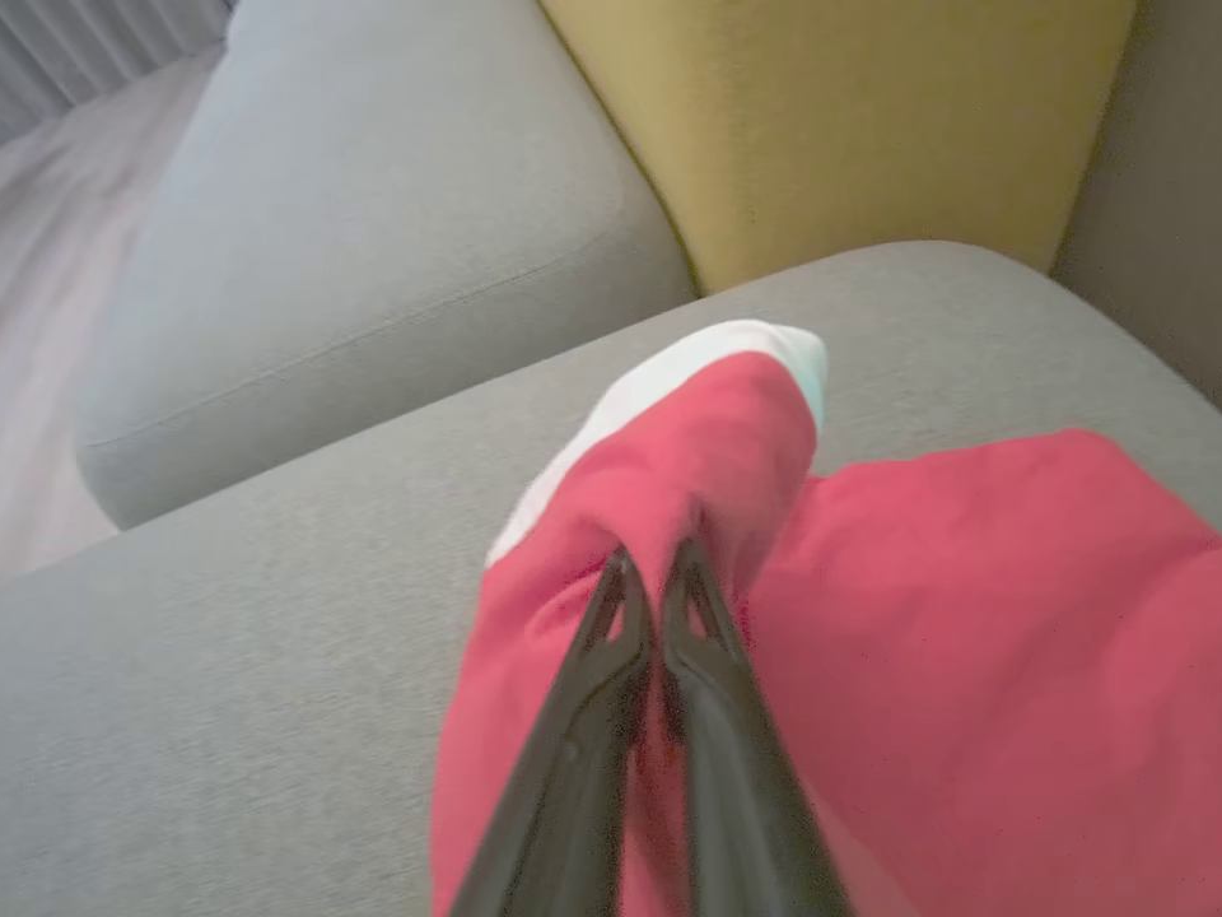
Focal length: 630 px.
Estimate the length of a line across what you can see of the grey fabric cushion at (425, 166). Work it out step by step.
Physical size ≈ 50.2 cm
Edge pixels: (117, 291), (593, 99)
Apparent size = √((593 − 117)² + (291 − 99)²) = 513 px
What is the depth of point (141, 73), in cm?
274.8
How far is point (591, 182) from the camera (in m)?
0.53
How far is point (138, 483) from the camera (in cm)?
52.1
